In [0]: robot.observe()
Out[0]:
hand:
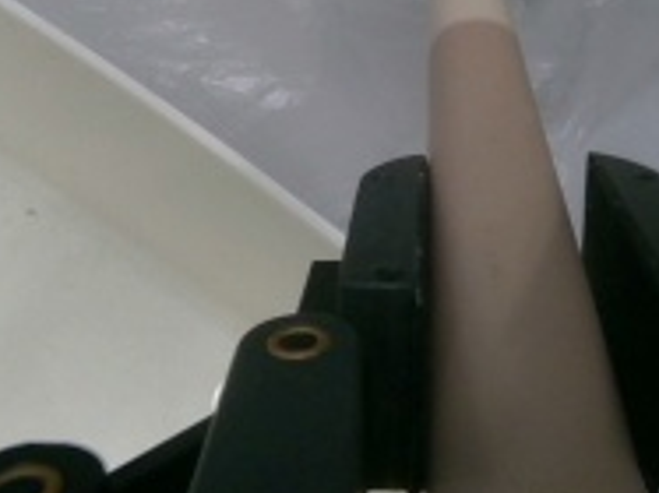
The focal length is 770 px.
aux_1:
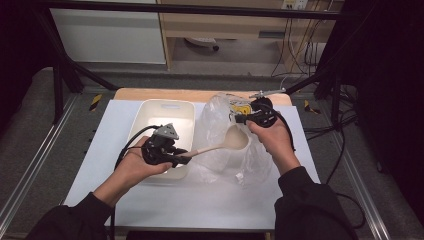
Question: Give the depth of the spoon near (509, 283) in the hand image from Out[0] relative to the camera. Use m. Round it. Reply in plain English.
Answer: It's about 0.08 m away.

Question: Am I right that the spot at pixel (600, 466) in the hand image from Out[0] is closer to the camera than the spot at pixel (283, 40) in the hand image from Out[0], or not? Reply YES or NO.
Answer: YES

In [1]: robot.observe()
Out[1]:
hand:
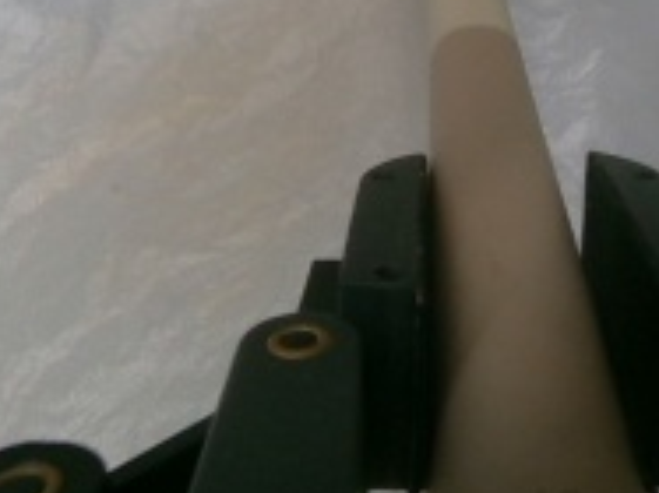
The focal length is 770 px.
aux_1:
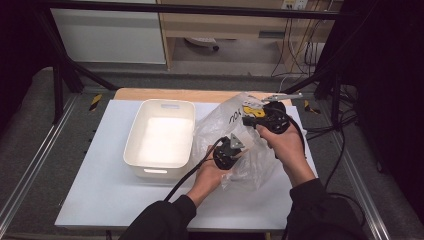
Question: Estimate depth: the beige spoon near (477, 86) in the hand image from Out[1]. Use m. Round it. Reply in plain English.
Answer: 0.12 m, roughly.

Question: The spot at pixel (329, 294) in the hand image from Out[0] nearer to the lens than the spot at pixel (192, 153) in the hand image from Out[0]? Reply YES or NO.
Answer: YES

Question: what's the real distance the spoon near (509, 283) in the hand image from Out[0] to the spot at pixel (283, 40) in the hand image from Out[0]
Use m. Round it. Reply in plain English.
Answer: It's about 0.21 m.

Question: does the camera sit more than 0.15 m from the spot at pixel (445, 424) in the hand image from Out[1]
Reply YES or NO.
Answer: NO

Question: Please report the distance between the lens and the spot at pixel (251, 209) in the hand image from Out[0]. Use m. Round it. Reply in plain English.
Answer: 0.16 m, roughly.

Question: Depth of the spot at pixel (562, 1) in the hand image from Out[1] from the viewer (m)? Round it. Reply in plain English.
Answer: About 0.18 m.

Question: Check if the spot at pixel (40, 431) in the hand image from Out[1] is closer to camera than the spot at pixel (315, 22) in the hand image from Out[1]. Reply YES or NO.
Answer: YES

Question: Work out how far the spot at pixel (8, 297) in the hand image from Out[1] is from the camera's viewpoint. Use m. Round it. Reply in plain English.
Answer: It's roughly 0.16 m from the lens.

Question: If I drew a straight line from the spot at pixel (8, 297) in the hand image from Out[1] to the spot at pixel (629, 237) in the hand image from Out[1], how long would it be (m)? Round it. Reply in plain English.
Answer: Straight line: 0.13 m.

